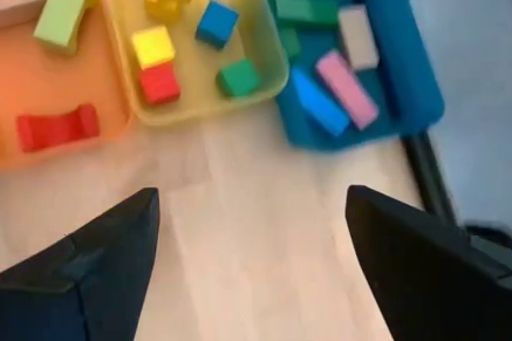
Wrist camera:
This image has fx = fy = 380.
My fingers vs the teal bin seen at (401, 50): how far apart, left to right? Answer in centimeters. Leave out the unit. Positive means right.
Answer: +16.3
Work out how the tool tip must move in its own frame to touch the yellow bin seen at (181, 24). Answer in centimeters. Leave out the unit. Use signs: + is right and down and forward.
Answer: [-4.3, -3.9, +29.0]
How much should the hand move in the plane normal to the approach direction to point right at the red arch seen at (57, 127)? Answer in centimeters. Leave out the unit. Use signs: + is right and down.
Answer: [-14.6, +4.3]
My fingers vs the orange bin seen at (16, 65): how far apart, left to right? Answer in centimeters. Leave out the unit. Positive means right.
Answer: -18.8
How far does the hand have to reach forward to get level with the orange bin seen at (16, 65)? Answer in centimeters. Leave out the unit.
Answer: 24.8
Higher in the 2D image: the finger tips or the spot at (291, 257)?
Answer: the finger tips
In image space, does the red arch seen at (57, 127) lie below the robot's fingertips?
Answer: no
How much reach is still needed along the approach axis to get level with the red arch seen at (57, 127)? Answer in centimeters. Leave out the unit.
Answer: 21.7
